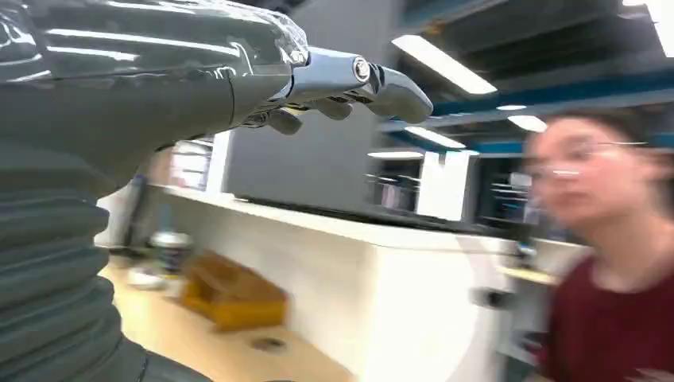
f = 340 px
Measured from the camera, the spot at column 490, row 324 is 34.8 cm away.
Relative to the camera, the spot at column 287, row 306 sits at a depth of 70.5 cm.
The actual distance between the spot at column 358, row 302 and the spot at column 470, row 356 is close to 25.1 cm.
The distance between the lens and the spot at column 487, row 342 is 34.9 cm.
